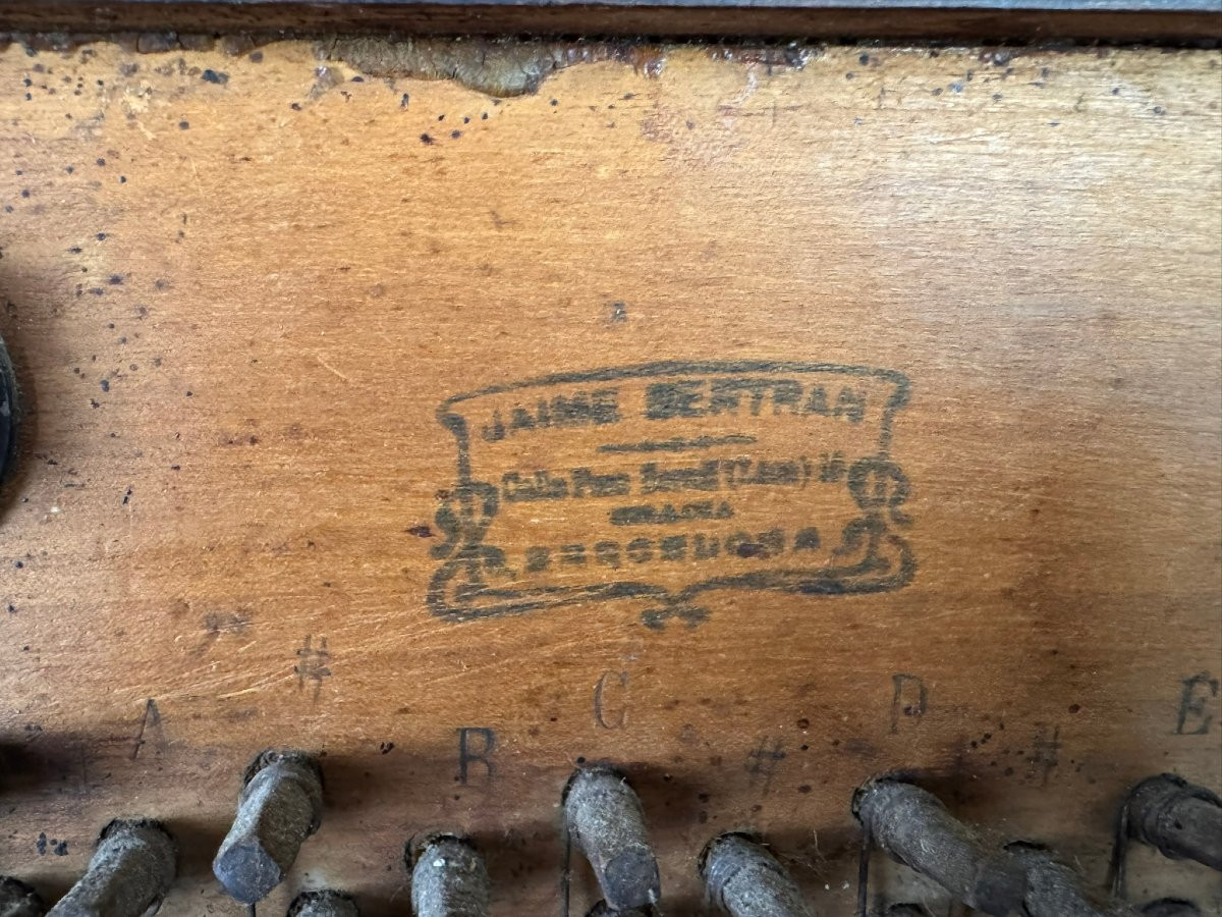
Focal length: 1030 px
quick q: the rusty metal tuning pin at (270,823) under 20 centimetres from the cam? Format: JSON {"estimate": true}
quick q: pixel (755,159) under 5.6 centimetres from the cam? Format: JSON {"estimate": false}
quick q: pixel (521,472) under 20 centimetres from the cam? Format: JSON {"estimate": true}
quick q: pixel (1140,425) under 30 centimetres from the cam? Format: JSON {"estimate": true}
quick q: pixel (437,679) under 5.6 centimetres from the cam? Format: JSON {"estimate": false}
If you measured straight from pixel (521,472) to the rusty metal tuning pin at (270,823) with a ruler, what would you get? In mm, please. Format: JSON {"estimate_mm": 43}
